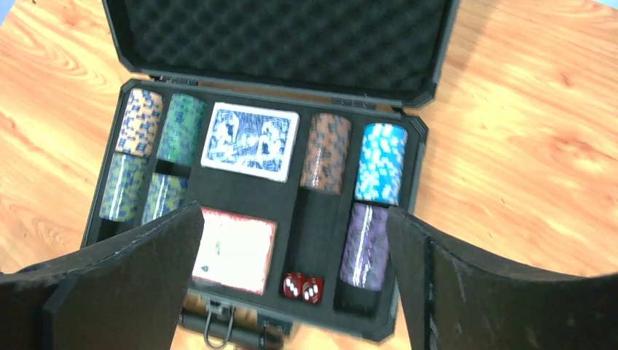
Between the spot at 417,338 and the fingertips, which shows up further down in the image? The spot at 417,338 is further down in the image.
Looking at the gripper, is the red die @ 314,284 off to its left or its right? Confirmed: right.
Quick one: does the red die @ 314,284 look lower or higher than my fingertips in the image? In the image, the red die @ 314,284 appears lower than the fingertips.
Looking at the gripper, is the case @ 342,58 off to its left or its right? Confirmed: right.
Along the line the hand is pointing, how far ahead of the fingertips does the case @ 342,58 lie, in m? It's 0.190 meters.
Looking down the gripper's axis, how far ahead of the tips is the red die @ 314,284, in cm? Around 2.6 centimeters forward.
